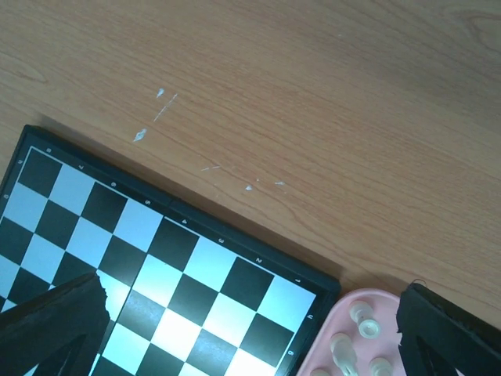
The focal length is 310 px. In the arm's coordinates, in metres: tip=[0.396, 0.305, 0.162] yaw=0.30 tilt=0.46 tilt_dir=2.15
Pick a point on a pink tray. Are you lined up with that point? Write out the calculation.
Pink tray: at (383, 301)
Going straight down, the gripper lands at: (280, 228)
Gap right in the image ≈ 0.078 m
Gap up in the image ≈ -0.052 m
Image right, in the arm's axes = (cos(yaw), sin(yaw)) = (cos(0.30), sin(0.30)) = (0.955, 0.296)
Image up, in the arm's axes = (-sin(yaw), cos(yaw)) = (-0.296, 0.955)
Move = gap right · image right + gap up · image up = 0.078 · (0.955, 0.296) + (-0.052) · (-0.296, 0.955) = (0.090, -0.027) m
Goal = tip + move = (0.396, 0.305) + (0.090, -0.027) = (0.486, 0.278) m
Length of the move = √(0.090² + (-0.027)²) = 0.094 m
Lined up (within 0.02 m)? 0.094 ≥ 0.02, so no
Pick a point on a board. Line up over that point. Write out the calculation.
Board: at (206, 301)
Going straight down, the gripper lands at: (280, 228)
Gap right in the image ≈ -0.056 m
Gap up in the image ≈ -0.055 m
Image right, in the arm's axes = (cos(yaw), sin(yaw)) = (cos(0.30), sin(0.30)) = (0.955, 0.296)
Image up, in the arm's axes = (-sin(yaw), cos(yaw)) = (-0.296, 0.955)
Move = gap right · image right + gap up · image up = -0.056 · (0.955, 0.296) + (-0.055) · (-0.296, 0.955) = (-0.037, -0.069) m
Goal = tip + move = (0.396, 0.305) + (-0.037, -0.069) = (0.359, 0.236) m
Length of the move = √((-0.037)² + (-0.069)²) = 0.078 m
Lined up already (within 0.02 m)? 0.078 ≥ 0.02, so no
